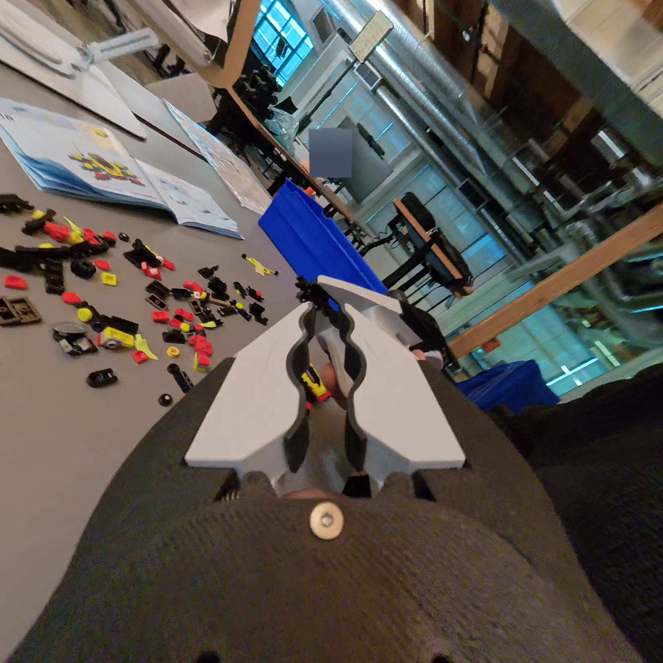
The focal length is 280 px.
Input: How far back from the lens is the point at (500, 60)?
Output: 324 cm
Input: ok so the blue bin at (308, 233) and the grey table at (71, 430), which one is further away from the camera in this shot
Output: the blue bin
Input: Tell me which of the small black brick assembly at (311, 292) and the open instruction booklet at (100, 165) is more distant from the lens.
Output: the open instruction booklet
Input: What is the distance between the blue bin at (308, 233) and the open instruction booklet at (100, 165), measured point to point?
Output: 32 cm
